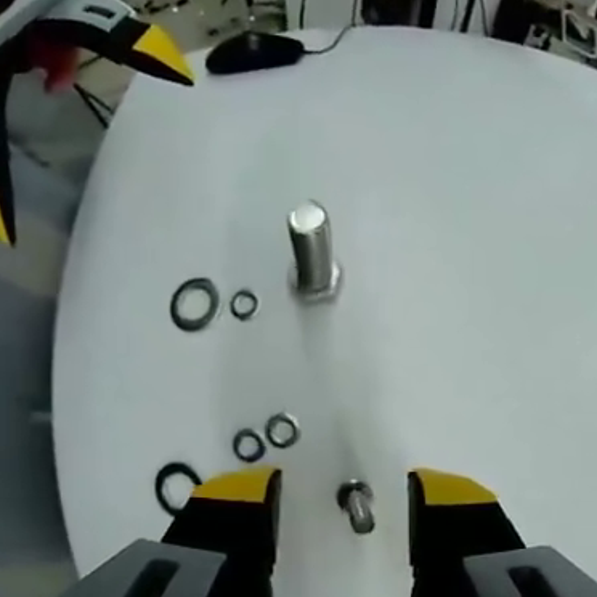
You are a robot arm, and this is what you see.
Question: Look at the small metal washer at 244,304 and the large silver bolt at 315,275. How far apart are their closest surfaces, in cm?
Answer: 2.3cm.

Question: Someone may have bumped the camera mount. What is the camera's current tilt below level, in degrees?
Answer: 67 degrees.

